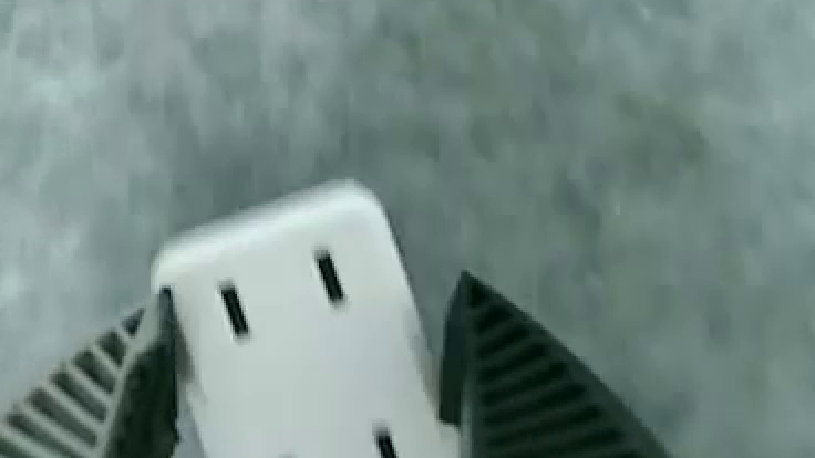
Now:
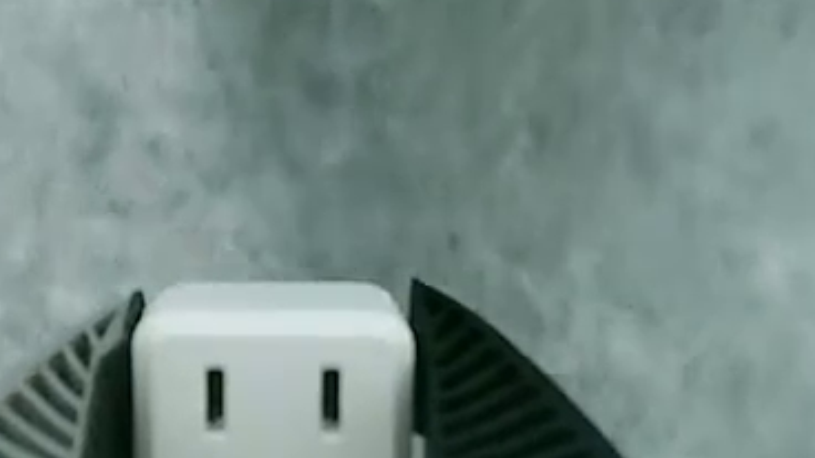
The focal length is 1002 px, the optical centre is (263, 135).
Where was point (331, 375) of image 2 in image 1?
moved
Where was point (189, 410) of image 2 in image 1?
moved
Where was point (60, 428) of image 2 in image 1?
on the gripper
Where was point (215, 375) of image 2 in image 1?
moved
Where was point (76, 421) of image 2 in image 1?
on the gripper
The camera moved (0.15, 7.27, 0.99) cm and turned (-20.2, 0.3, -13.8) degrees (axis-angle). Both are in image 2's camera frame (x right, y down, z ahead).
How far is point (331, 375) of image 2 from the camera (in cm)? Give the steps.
In image 1: it moved, so can't triangulate
Depth by eye ≈ 10.6 cm
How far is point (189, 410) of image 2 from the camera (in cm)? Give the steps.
In image 1: it moved, so can't triangulate
Depth by eye ≈ 10.7 cm
